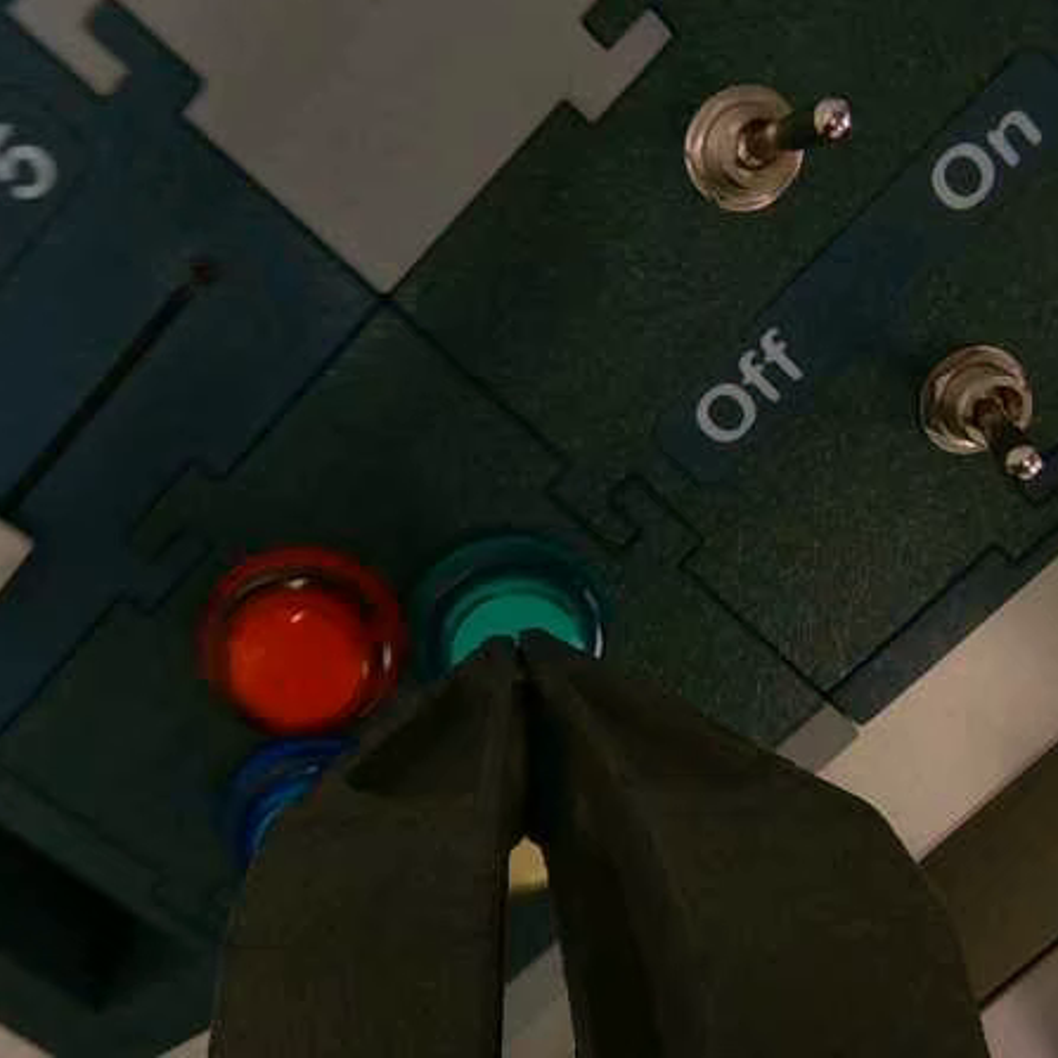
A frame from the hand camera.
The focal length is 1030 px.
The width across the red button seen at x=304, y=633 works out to 3.1 centimetres.
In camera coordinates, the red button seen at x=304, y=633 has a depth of 15.5 centimetres.
